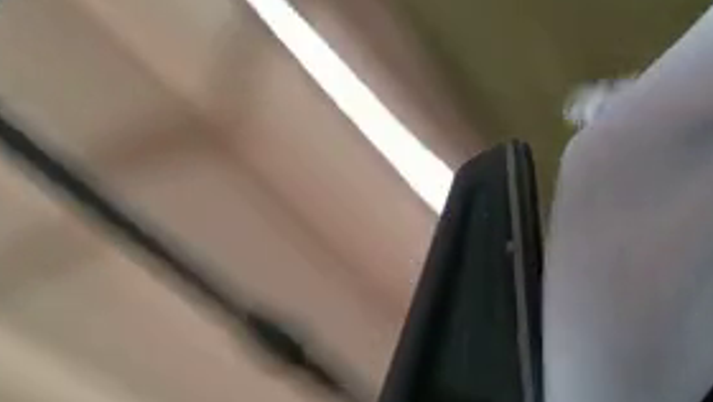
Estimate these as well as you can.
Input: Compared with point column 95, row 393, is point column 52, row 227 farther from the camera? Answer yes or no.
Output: No.
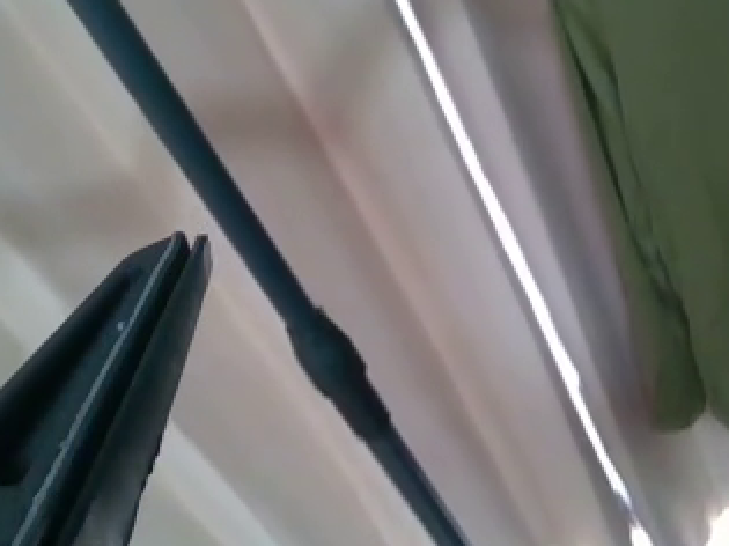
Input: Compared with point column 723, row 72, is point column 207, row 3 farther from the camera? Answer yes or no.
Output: Yes.
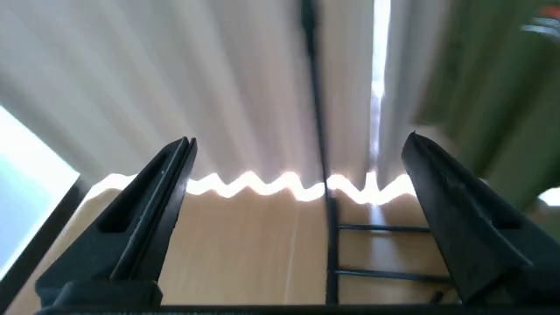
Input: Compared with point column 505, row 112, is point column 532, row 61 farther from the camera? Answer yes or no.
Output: No.
